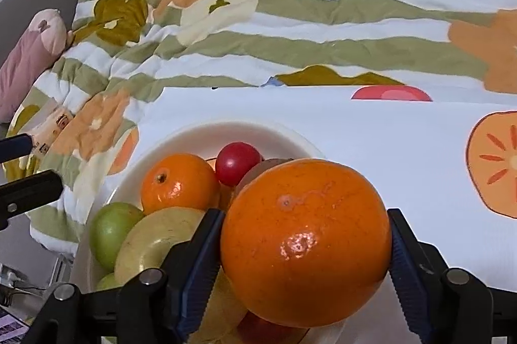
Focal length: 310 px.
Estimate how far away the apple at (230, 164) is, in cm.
21.1
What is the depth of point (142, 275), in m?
0.075
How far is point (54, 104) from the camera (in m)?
0.630
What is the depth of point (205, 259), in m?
0.091
